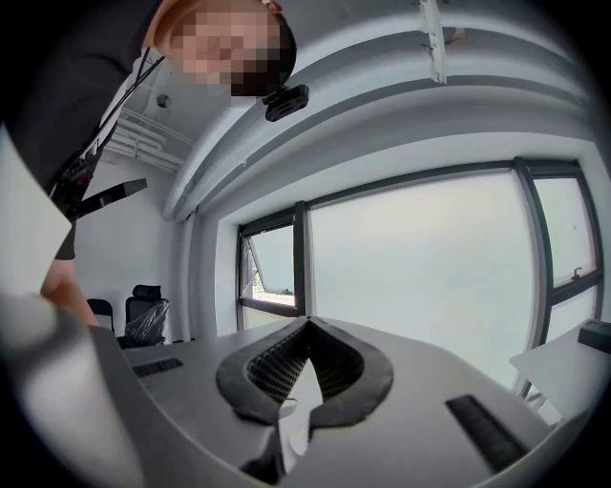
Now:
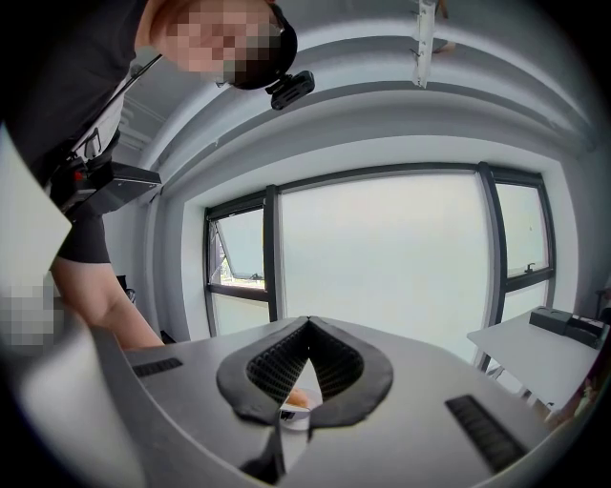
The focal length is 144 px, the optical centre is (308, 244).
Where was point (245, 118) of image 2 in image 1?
[270, 138]
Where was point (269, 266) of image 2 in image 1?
[299, 281]
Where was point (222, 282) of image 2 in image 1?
[254, 296]
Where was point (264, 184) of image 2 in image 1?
[294, 200]
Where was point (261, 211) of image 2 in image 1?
[291, 227]
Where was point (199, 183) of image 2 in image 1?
[231, 202]
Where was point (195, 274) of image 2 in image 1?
[227, 287]
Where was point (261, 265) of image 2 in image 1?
[291, 280]
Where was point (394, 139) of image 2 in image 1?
[422, 143]
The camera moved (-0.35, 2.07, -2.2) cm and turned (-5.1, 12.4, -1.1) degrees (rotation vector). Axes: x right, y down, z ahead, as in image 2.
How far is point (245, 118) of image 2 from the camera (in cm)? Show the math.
Same point in image 1: (270, 138)
Lens distortion: too large to triangulate
Depth by eye ≈ 60.0 cm
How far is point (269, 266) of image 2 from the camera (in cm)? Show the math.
Same point in image 1: (299, 281)
Lens distortion: small
Corrected for the turn = (299, 281) rotated by (5.1, -12.4, 1.1) degrees = (267, 268)
Disparity in x = 267 − 269 = -2 px, too small to triangulate
Depth by eye ≈ 104.3 cm
